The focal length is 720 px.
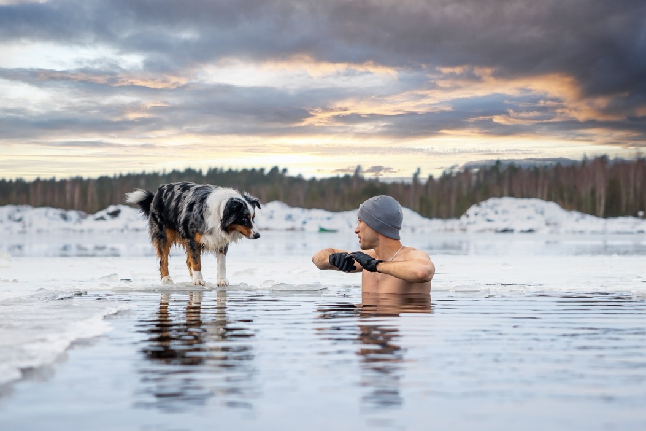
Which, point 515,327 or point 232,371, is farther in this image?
point 515,327

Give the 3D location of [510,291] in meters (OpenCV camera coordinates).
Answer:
(2.58, 1.04, 9.95)

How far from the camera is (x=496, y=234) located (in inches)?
2532

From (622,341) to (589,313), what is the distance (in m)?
1.93

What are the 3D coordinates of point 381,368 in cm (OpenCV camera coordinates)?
(35, 91, 425)

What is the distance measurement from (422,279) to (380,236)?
656mm

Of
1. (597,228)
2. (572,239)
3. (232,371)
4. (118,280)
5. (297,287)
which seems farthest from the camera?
(597,228)

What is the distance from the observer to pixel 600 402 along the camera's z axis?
3500 millimetres

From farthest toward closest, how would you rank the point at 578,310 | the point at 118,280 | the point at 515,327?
the point at 118,280 → the point at 578,310 → the point at 515,327

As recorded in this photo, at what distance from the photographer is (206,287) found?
10.6 meters

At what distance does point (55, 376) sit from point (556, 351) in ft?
10.7

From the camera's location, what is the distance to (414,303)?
8.01 meters

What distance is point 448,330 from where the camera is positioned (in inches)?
238

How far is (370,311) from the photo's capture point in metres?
7.24

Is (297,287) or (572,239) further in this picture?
(572,239)

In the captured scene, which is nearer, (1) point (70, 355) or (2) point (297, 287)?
(1) point (70, 355)

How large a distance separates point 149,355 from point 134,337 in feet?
2.91

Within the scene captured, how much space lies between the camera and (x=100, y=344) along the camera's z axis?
5086 mm

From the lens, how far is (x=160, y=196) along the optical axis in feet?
42.0

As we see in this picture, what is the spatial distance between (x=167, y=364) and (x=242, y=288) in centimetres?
606

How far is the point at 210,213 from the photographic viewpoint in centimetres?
1118

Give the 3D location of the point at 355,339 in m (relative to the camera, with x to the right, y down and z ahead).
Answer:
(0.24, 0.93, 5.38)

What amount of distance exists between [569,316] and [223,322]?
3.38m
